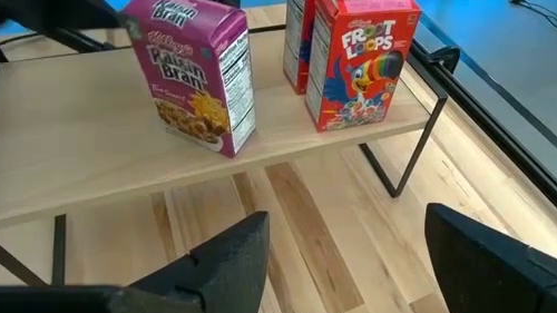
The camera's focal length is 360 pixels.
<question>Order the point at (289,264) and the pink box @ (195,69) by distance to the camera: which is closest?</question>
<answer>The pink box @ (195,69)</answer>
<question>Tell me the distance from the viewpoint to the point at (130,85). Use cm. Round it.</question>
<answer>Approx. 38 cm</answer>
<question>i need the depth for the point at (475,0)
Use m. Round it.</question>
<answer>Approx. 2.88 m</answer>
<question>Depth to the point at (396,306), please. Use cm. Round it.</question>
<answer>Approx. 39 cm</answer>
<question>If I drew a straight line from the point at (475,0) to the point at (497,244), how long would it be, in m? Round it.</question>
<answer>Approx. 3.50 m</answer>
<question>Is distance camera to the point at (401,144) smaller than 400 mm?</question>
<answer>No</answer>
